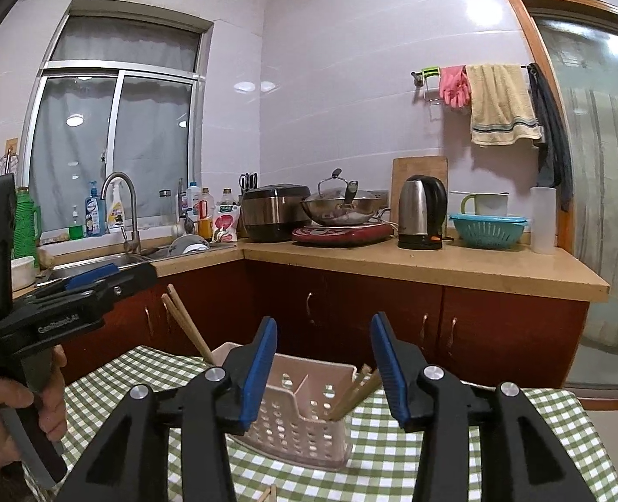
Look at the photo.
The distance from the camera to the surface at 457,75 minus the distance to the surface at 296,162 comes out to -75 cm.
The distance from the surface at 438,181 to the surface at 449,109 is 52 cm.
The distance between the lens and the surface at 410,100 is 102 cm.
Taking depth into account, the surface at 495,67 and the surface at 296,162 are 118 cm apart.
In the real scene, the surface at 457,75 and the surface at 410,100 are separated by 28 cm, point to point.
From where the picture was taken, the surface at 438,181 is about 69 cm away.
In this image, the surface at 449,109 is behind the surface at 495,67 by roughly 25 cm.
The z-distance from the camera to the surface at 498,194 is 70 cm.
